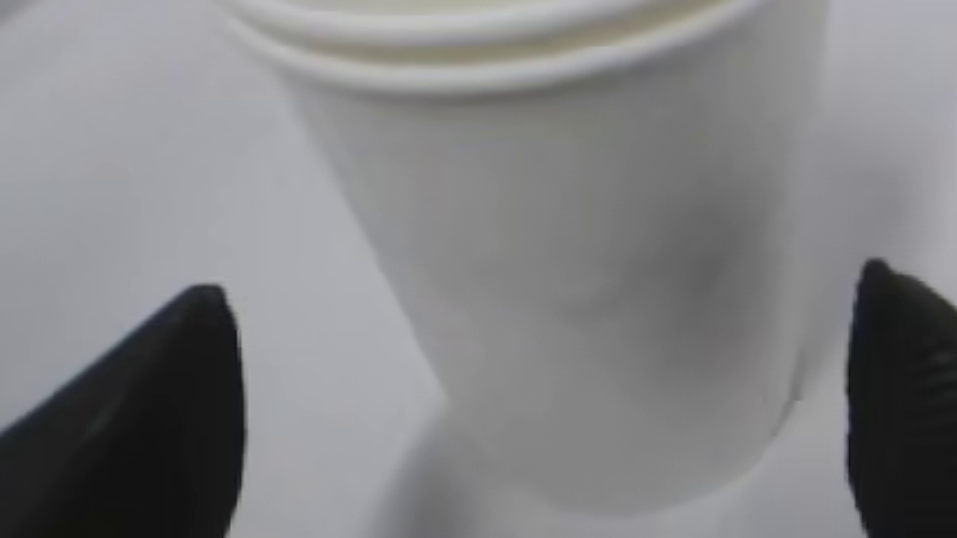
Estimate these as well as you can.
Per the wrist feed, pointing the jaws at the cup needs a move up.
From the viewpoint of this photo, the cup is 10.8 cm away.
